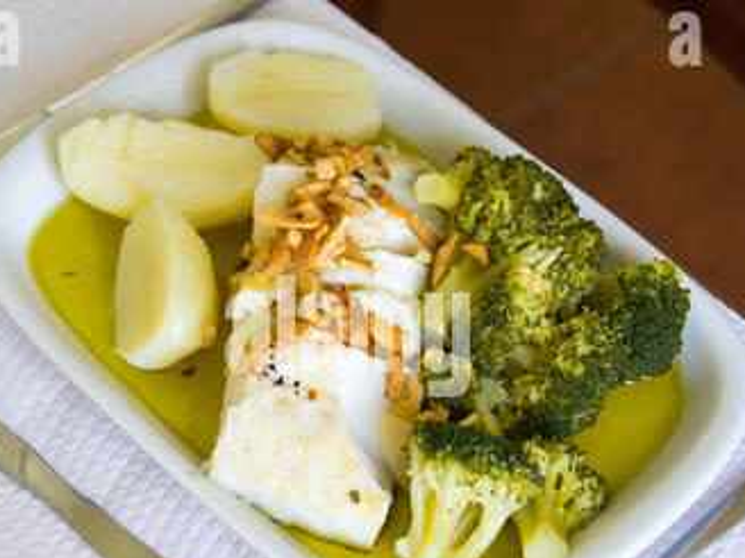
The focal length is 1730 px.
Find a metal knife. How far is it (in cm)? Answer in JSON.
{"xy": [80, 516], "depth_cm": 64.5}
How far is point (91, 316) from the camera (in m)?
0.69
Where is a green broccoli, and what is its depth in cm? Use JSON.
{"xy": [516, 255], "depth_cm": 66.7}
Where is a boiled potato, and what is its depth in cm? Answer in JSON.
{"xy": [162, 168], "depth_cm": 70.6}
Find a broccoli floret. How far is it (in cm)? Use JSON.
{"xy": [575, 354], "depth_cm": 64.5}
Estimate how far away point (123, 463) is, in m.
0.66
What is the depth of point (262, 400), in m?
0.63
